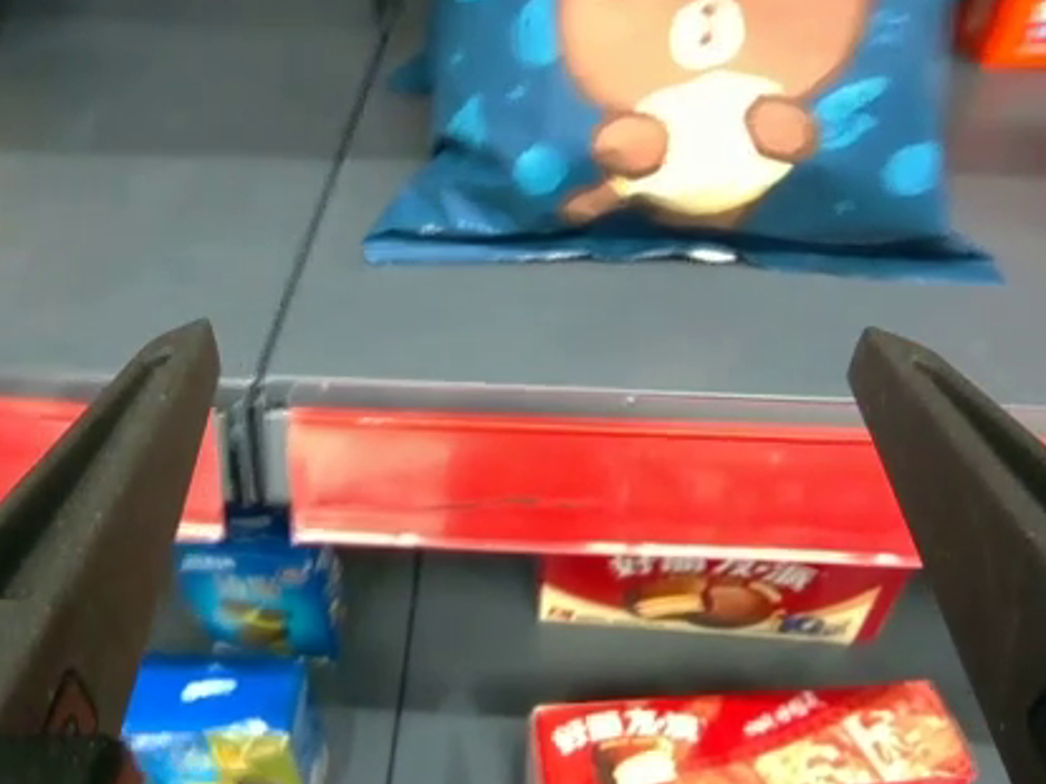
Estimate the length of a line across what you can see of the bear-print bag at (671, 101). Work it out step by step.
Actual size ≈ 17.0 cm
Endpoints: (433, 101), (943, 101)
Apparent size = 943 - 433 = 510 px
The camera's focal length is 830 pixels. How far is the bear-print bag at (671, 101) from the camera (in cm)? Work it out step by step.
Depth = focal length * actual size / apparent size = 830 * 17.0 / 510 = 27.7 cm
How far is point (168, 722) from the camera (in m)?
0.478
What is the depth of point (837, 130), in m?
0.274
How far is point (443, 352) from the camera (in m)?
0.254
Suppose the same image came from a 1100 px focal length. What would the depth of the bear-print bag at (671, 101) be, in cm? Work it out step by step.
Depth = focal length * actual size / apparent size = 1100 * 17.0 / 510 = 36.7 cm
